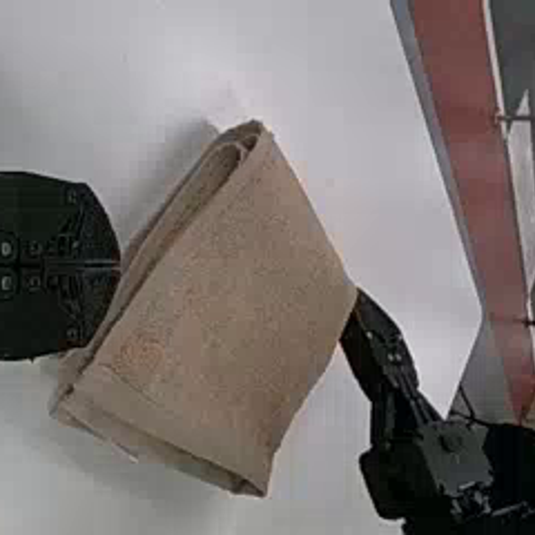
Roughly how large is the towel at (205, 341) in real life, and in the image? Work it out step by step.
Physical size ≈ 20.1 cm
Edges: (149, 458), (290, 167)
Apparent size = √((290 − 149)² + (458 − 167)²) = 323 px
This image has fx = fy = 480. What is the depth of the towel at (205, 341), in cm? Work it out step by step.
Distance = focal length × physical size / apparent size = 480 × 20.1 / 323 = 29.9 cm
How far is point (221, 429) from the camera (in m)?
0.315
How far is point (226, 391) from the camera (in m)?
0.320
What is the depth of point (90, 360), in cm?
24.1
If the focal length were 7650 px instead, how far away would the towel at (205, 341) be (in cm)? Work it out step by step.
Distance = focal length × physical size / apparent size = 7650 × 20.1 / 323 = 476.1 cm
